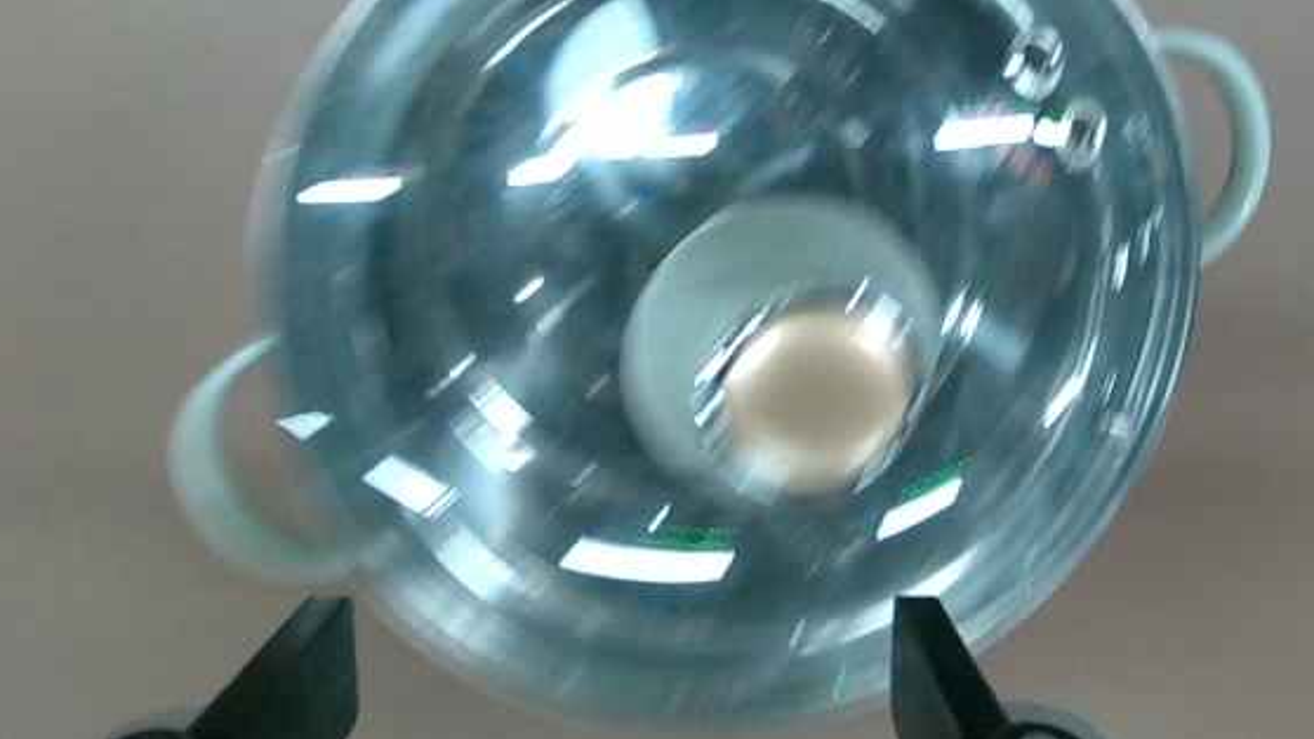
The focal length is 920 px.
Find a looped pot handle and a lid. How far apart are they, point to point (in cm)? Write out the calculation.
Looped pot handle: pixel (1211, 55), depth ≈ 25.7 cm
Lid: pixel (804, 356), depth ≈ 17.9 cm
Offset in the image plane ≈ 14.8 cm
Depth offset = 25.7 - 17.9 = 7.8 cm
Straight-line distance = sqrt(offset in the image plane^2 + depth offset^2) = sqrt(14.8^2 + 7.8^2) = 16.7 cm
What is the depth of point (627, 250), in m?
0.259
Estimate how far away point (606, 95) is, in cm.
24.7
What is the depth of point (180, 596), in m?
0.372
